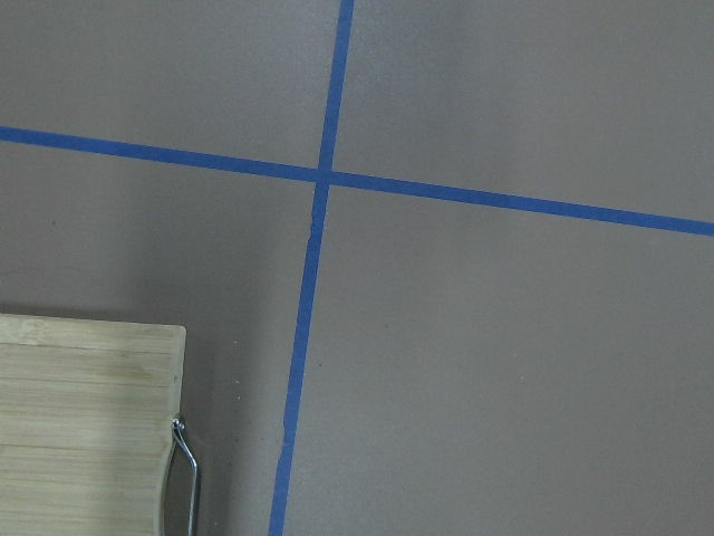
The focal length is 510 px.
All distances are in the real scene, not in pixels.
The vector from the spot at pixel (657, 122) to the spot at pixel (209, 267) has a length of 36.1 centimetres.
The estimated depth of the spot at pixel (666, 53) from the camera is 40.3 centimetres.
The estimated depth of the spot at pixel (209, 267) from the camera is 37.5 centimetres.
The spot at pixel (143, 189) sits 37.5 centimetres from the camera.
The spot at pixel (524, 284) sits 38.7 centimetres from the camera.
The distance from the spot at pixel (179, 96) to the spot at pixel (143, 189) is 7.3 centimetres.
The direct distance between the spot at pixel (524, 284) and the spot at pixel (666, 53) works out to 21.6 centimetres.
